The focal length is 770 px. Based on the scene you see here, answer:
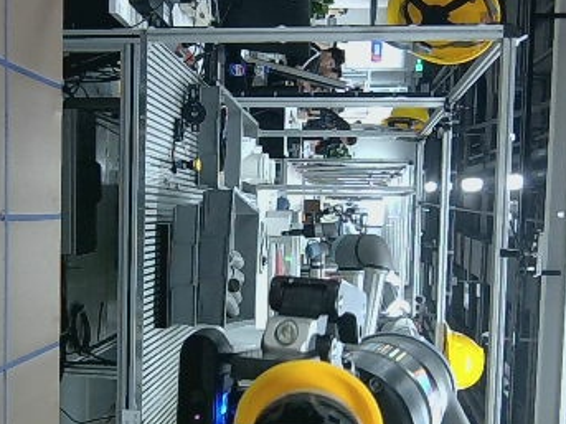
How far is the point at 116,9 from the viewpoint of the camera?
2075 mm

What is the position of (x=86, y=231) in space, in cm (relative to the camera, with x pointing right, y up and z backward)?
(-61.5, -6.2, -236.7)

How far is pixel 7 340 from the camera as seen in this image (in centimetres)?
120.8

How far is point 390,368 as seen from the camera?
354mm

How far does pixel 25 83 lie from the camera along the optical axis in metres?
1.27

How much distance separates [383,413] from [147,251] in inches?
72.92

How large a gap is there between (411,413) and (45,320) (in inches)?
45.31

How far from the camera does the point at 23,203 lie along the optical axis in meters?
1.26

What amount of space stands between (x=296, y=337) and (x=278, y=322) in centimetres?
2.7

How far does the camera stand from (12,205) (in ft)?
4.00

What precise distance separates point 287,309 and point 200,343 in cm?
9.3

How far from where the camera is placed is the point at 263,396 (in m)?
0.20

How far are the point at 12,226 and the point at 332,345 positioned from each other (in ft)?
3.44

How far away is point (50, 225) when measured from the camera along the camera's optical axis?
4.534ft

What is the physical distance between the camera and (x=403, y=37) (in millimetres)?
1946

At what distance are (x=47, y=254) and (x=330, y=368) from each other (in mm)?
1239

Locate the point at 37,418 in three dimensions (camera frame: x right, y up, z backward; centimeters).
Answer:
(-44.0, -36.9, -132.6)

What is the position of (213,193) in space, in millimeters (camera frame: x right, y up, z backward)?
(-217, 56, -2388)
